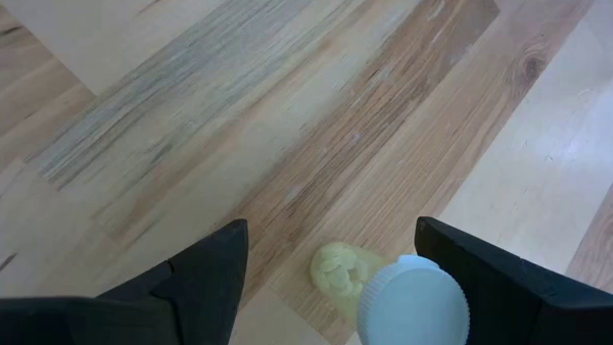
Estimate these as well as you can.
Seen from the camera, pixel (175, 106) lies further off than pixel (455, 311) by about 50 mm.
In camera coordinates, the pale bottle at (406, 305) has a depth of 65 mm.
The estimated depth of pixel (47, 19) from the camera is 105 mm.
